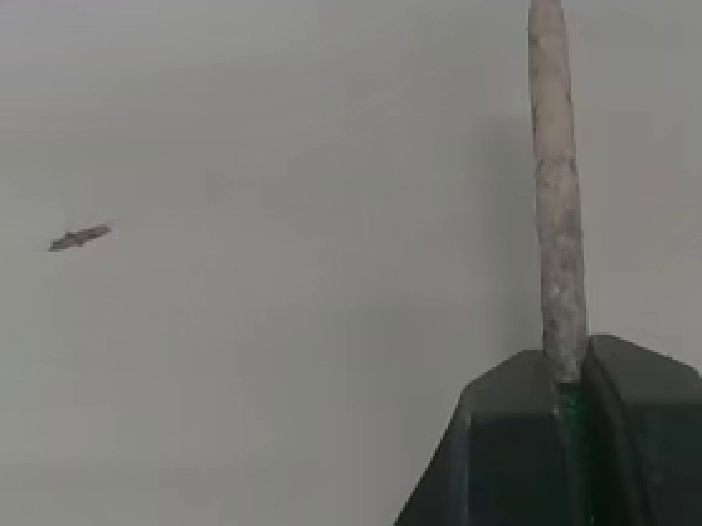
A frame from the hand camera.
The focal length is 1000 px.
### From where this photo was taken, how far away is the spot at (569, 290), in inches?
Around 4 inches.

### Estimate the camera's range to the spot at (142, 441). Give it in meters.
Estimated at 0.11 meters.

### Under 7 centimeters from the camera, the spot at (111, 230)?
no

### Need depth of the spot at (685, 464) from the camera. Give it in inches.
That's 3 inches.

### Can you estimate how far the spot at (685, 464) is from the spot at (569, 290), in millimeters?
That's roughly 28 millimeters.

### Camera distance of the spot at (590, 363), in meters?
The depth is 0.08 meters.

